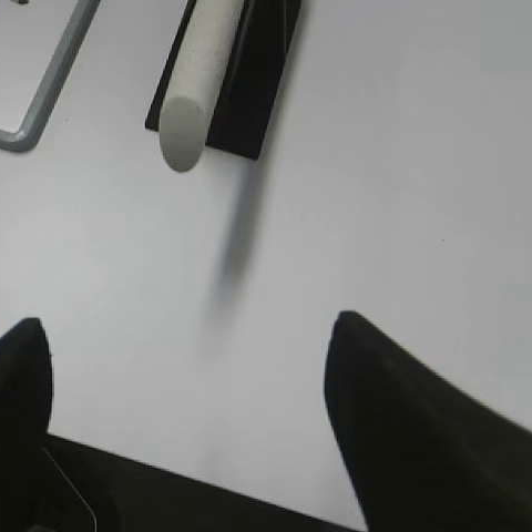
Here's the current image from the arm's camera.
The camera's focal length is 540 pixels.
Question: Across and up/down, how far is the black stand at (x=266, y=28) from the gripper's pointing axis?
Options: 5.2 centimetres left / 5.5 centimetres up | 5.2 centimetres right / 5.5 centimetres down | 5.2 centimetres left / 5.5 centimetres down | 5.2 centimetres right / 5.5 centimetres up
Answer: 5.2 centimetres right / 5.5 centimetres up

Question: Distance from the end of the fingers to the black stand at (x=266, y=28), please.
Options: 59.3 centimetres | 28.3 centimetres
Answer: 28.3 centimetres

